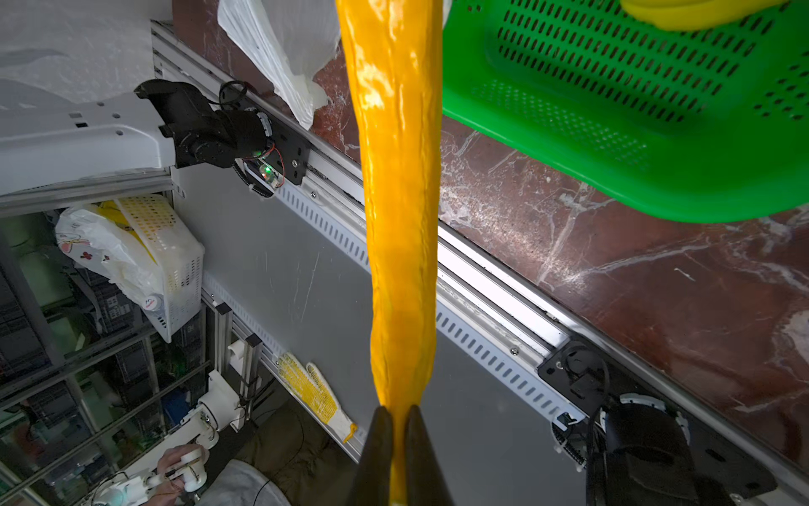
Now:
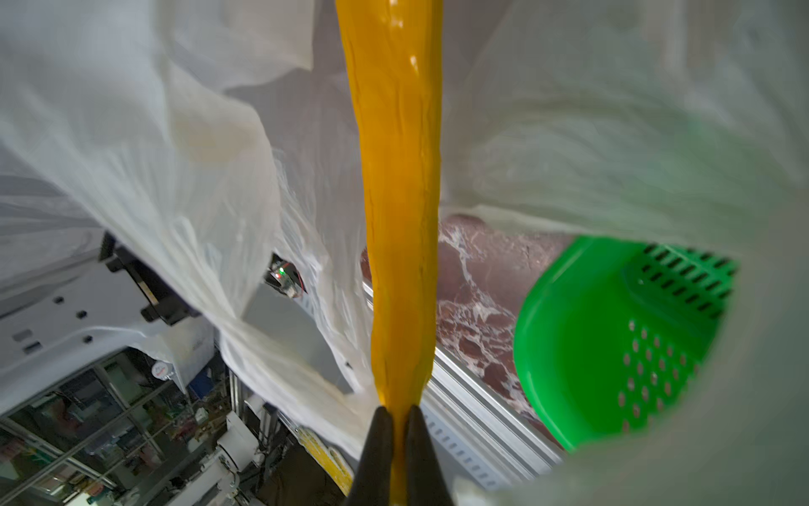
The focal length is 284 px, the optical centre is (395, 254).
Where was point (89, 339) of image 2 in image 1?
[120, 133]
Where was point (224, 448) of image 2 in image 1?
[205, 404]
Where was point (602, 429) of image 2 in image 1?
[456, 89]
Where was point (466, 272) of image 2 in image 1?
hidden
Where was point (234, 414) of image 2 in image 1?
[216, 372]
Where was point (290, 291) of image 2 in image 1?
[273, 183]
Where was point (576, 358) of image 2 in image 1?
[444, 64]
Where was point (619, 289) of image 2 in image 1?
[486, 64]
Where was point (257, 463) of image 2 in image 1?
[237, 421]
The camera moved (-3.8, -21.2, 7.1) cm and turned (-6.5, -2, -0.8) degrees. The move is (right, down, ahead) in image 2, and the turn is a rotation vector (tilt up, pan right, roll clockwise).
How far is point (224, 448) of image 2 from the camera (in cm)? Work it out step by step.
Match in image 1: (205, 404)
Lens distortion: small, but non-square pixels can throw off triangulation
Depth by eye ≈ 79.0 cm
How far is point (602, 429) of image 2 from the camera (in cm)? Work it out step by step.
Match in image 1: (456, 89)
Lens distortion: small, but non-square pixels can throw off triangulation
Depth by eye ≈ 12.7 cm
